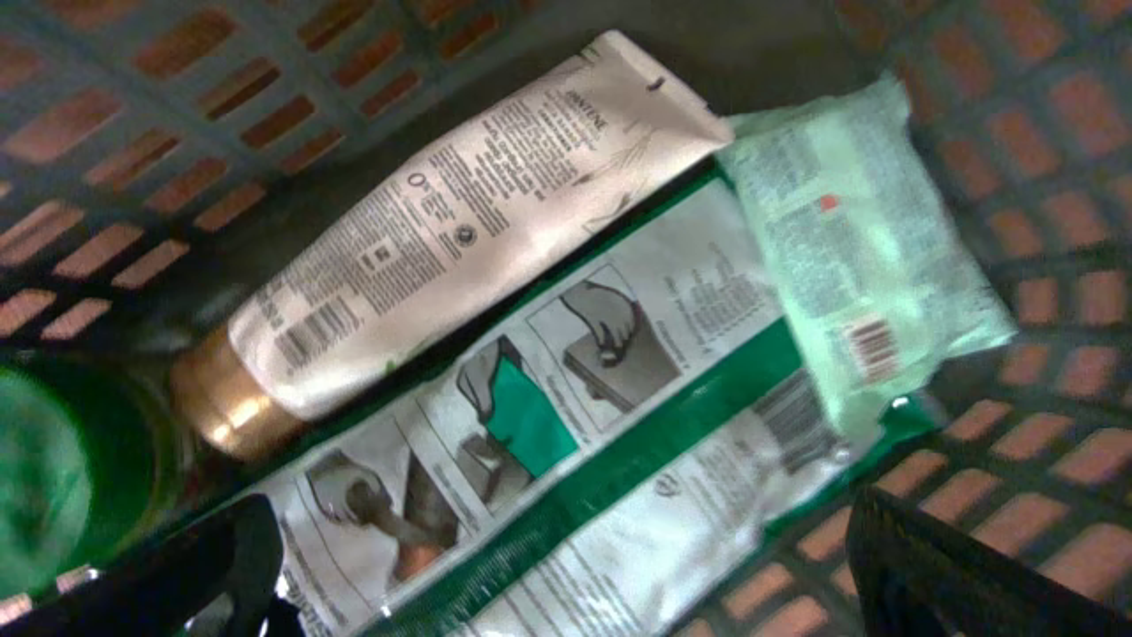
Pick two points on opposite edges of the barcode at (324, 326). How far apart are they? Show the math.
Real size ≈ 2.7 cm
Opposite edges: (283, 355), (350, 309)
Size in the image = √((350 - 283)² + (355 - 309)²) = 81 px
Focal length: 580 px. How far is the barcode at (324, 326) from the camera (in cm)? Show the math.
Distance = focal length × real size / size in the image = 580 × 2.7 / 81 = 19.3 cm
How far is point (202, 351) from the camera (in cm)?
19.7
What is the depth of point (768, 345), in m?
0.232
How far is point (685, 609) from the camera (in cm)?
22.5
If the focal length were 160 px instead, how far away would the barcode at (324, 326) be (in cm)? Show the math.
Distance = focal length × real size / size in the image = 160 × 2.7 / 81 = 5.3 cm
